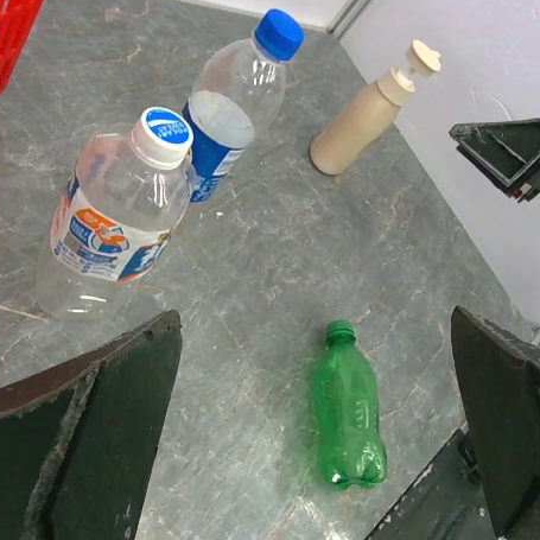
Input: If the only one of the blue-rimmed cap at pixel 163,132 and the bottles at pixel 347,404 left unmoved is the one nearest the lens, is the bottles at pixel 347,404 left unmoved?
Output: no
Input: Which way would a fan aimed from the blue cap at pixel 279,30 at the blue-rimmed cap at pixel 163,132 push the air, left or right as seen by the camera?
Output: left
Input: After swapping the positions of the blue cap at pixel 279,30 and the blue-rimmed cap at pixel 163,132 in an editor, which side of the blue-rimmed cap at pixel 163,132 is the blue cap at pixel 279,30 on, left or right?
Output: left
